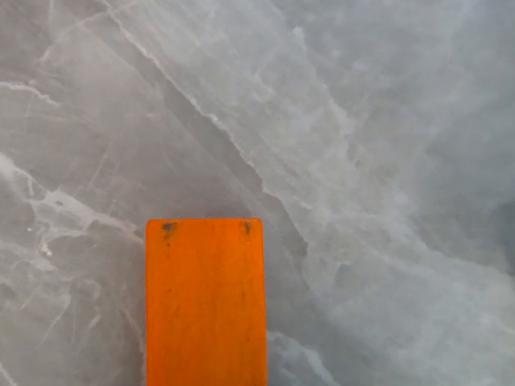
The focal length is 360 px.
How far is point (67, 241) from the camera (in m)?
0.104
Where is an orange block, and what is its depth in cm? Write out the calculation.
Position in the image: (205, 256)
Edge pixels: (146, 380), (266, 379)
Size in pixels = sqrt((266 - 146)**2 + (380 - 379)**2) = 120 px
Physical size ~ 2.8 cm
Distance = focal length * physical size / size in pixels = 360 * 2.8 / 120 = 8.4 cm
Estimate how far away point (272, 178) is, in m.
0.102
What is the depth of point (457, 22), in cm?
10.1
